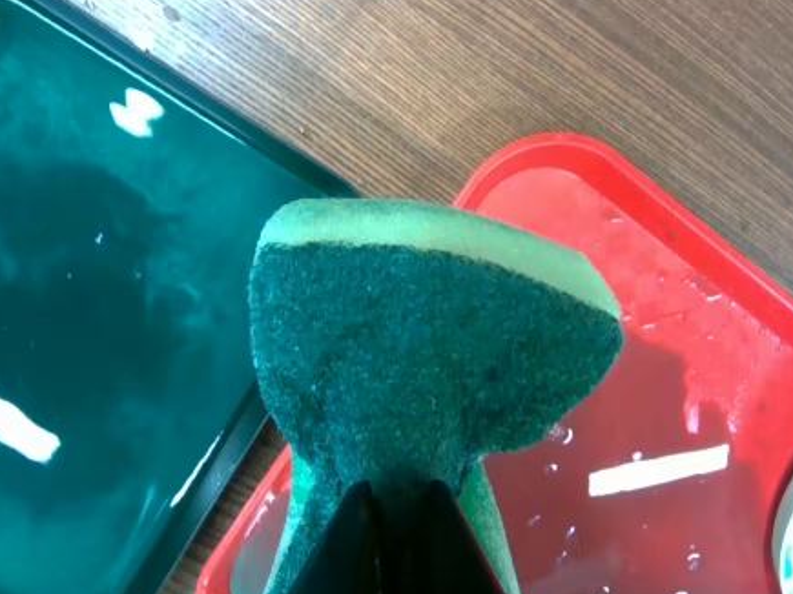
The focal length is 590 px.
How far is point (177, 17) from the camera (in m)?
0.236
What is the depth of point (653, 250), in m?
0.283
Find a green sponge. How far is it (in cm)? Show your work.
Location: (434, 321)
Edges: (270, 410), (578, 401)
Apparent size = sqrt((578 - 270)^2 + (410 - 401)^2) = 308 px
True size: about 5.3 cm
Distance = focal length * true size / apparent size = 590 * 5.3 / 308 = 10.2 cm
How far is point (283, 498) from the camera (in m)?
0.282
